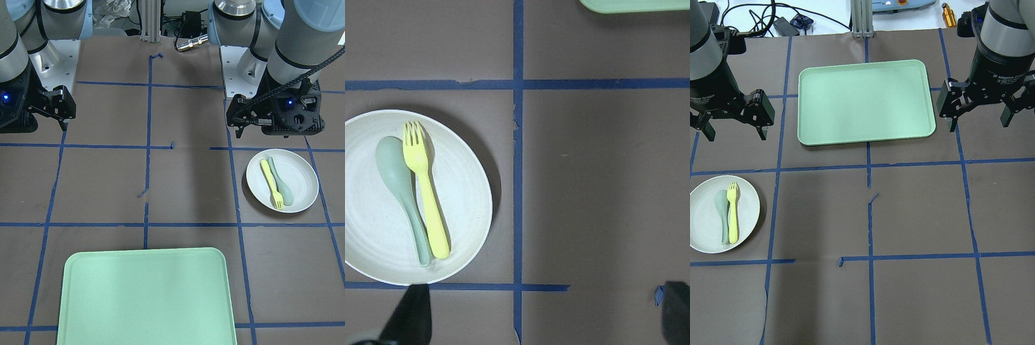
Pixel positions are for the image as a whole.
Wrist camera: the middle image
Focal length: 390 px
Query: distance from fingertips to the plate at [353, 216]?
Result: 347 mm
